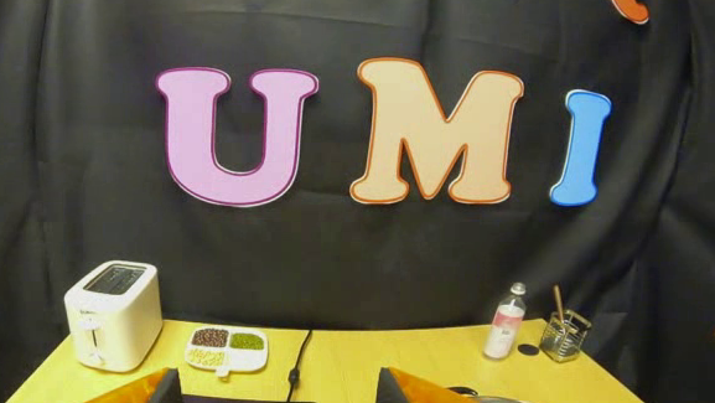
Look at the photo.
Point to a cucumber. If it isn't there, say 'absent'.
absent
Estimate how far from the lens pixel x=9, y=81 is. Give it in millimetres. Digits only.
552
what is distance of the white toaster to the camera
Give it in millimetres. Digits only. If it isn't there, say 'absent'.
513
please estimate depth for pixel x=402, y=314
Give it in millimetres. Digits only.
862
